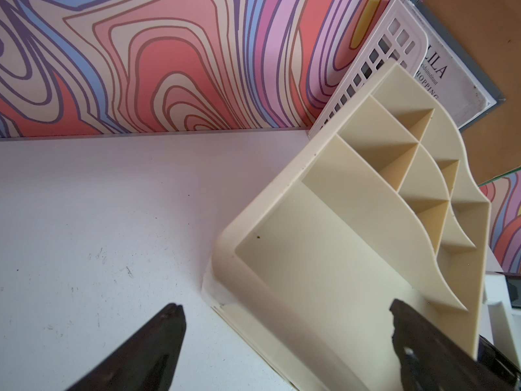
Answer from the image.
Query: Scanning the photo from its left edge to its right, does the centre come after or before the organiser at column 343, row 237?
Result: Before
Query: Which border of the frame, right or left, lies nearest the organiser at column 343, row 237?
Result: Right
